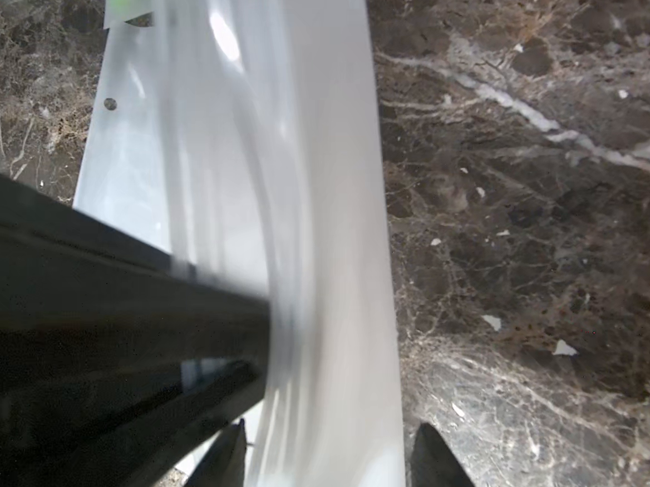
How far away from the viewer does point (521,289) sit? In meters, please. about 0.164 meters
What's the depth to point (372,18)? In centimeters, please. about 19.5 centimeters
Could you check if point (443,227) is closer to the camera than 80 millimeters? no
